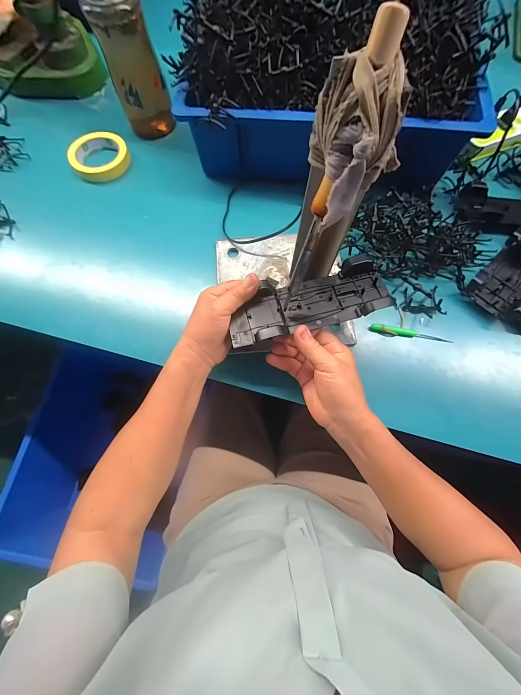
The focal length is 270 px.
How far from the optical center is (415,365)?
0.37 metres

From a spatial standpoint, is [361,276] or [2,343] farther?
[2,343]

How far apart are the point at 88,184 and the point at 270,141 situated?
34.0cm

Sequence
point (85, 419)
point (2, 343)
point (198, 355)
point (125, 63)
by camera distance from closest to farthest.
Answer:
point (198, 355), point (125, 63), point (85, 419), point (2, 343)

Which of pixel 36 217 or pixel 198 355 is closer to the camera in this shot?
pixel 198 355

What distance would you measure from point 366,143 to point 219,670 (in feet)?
1.17

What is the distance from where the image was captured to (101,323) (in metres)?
0.39

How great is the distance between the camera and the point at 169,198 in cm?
48.2

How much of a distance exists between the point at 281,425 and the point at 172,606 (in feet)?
1.29

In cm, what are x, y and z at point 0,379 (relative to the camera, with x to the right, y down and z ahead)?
(-101.3, 12.6, 103.5)

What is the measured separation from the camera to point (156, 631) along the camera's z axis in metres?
0.20

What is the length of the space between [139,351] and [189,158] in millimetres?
395

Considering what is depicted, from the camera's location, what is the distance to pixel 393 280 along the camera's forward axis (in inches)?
16.15

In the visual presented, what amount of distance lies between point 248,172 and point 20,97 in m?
0.52

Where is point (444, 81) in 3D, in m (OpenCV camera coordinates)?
(0.240, -0.347, 0.346)

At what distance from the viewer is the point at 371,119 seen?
0.567 feet

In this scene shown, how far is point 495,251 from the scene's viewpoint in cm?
41.4

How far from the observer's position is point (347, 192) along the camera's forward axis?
20.7 centimetres

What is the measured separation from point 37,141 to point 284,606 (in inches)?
31.99

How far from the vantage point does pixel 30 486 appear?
0.72m

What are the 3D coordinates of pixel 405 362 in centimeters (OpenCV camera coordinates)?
(20.5, 2.1, 37.6)

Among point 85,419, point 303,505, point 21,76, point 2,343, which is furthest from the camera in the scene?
point 2,343

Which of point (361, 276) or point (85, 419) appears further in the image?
point (85, 419)
